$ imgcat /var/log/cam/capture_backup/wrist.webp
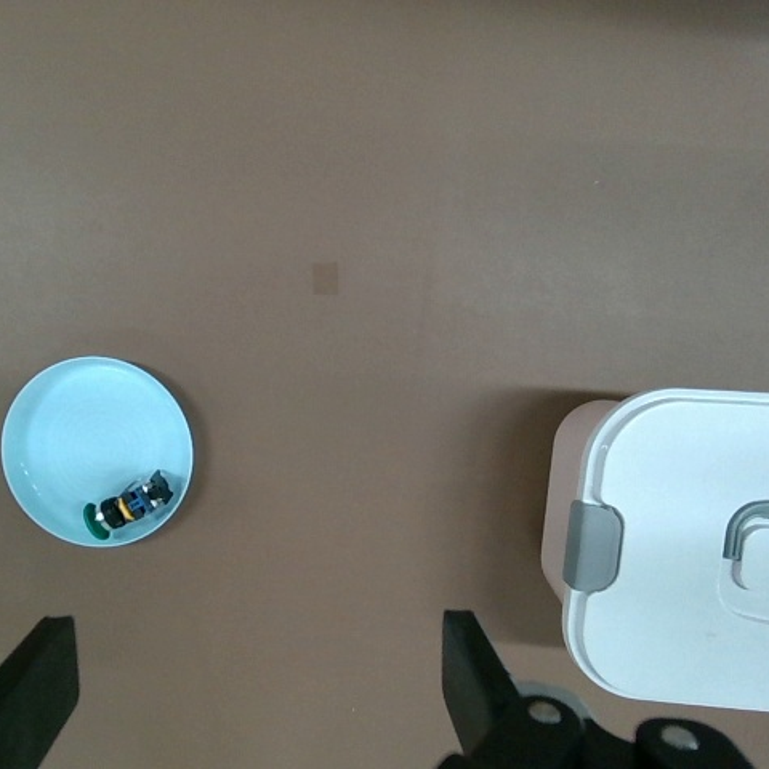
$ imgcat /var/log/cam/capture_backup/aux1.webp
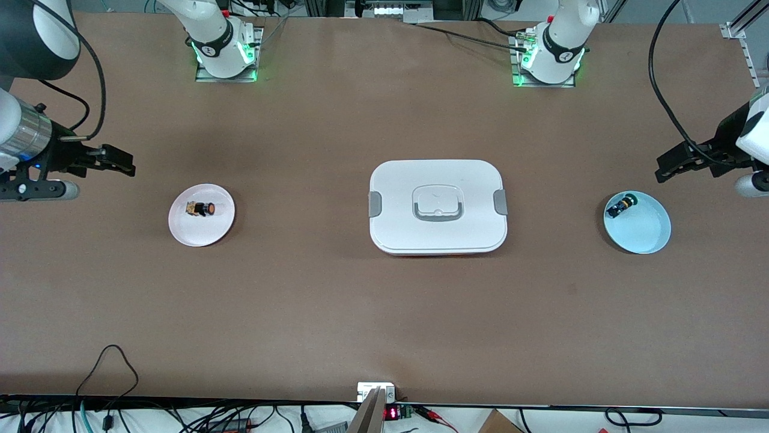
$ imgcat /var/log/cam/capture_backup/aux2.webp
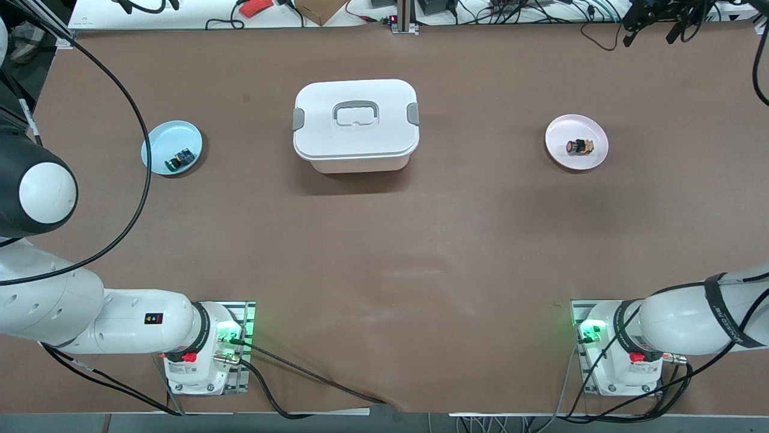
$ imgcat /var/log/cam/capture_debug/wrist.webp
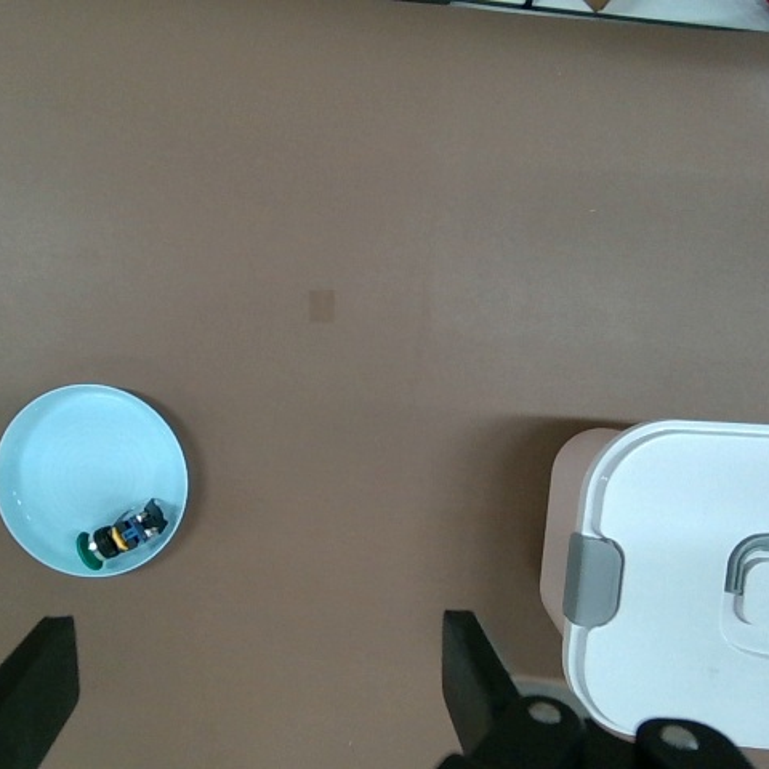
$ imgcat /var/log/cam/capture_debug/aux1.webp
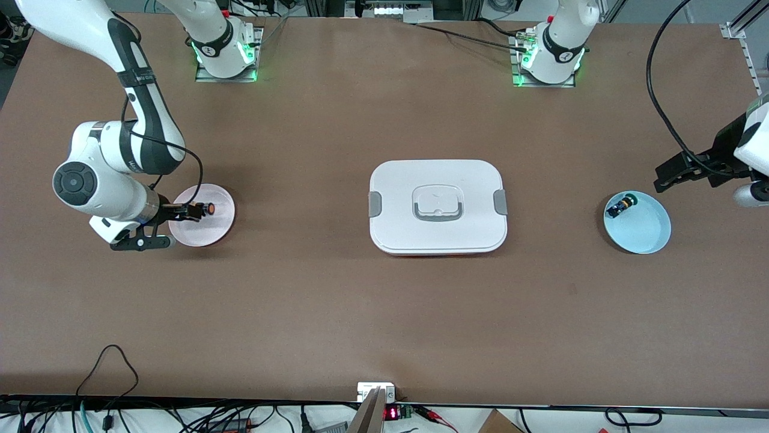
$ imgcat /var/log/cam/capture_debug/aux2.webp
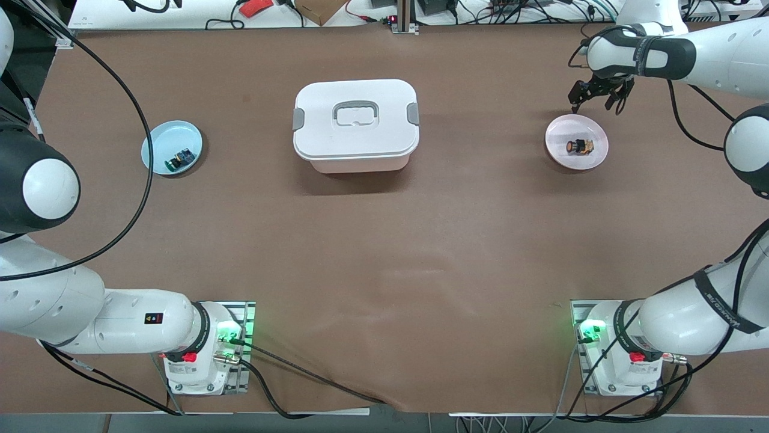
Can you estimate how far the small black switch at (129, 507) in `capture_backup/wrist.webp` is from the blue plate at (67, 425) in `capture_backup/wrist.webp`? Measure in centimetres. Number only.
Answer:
10.5
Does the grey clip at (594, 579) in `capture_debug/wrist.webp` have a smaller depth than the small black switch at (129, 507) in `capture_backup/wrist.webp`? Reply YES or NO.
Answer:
YES
